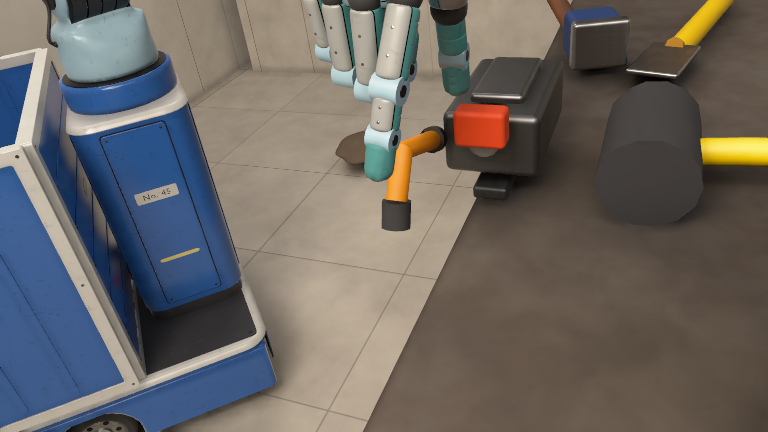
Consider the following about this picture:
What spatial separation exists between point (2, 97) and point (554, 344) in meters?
1.35

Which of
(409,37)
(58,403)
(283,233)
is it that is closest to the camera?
(409,37)

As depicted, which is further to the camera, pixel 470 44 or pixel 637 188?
pixel 470 44

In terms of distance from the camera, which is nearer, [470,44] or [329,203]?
[329,203]

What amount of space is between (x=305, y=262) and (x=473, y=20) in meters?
1.37

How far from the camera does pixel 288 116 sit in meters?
2.56

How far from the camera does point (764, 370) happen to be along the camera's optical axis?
35.7cm

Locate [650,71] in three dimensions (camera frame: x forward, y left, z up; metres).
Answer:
(0.668, -0.289, 0.157)

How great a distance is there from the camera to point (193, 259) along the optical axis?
1.24 metres

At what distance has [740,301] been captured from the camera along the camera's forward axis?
1.327ft

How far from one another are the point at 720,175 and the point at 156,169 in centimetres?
92.0

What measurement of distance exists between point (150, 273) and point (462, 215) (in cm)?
91.2

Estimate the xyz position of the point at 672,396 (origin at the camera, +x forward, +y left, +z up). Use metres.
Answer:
(0.350, -0.164, -0.103)

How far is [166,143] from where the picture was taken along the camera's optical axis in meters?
1.10

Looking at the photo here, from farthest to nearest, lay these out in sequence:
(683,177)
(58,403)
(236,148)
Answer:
(236,148), (58,403), (683,177)

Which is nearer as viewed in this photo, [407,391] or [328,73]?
[407,391]

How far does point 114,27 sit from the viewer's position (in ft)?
3.46

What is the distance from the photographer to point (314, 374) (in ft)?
4.46

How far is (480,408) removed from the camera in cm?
35.9

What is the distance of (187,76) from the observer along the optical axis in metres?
2.80

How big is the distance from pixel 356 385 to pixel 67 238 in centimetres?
65.1

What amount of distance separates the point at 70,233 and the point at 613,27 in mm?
836

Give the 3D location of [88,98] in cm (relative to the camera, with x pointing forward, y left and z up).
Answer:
(106.0, 50.9, 20.2)
